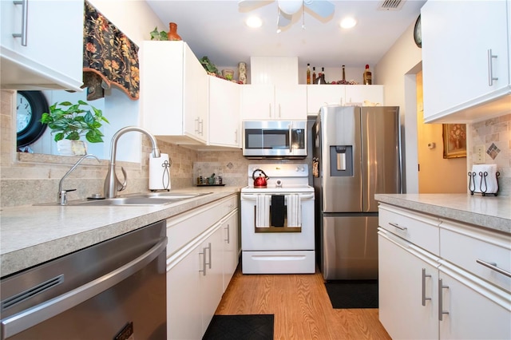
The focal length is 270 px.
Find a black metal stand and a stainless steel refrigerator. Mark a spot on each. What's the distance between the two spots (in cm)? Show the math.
Black metal stand: at (482, 183), depth ≈ 172.9 cm
Stainless steel refrigerator: at (352, 185), depth ≈ 265.6 cm
Offset across the image ≈ 50.1 cm
Depth offset = 265.6 - 172.9 = 92.7 cm
Straight-line distance = √(offset across the image² + depth offset²) = √(50.1² + 92.7²) = 105.4 cm
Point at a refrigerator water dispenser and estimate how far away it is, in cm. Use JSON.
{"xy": [341, 160], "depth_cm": 268.8}
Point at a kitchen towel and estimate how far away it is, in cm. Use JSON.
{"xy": [159, 172], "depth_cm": 218.7}
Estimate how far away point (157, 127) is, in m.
2.23
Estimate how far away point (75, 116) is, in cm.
162.9
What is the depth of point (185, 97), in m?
2.26
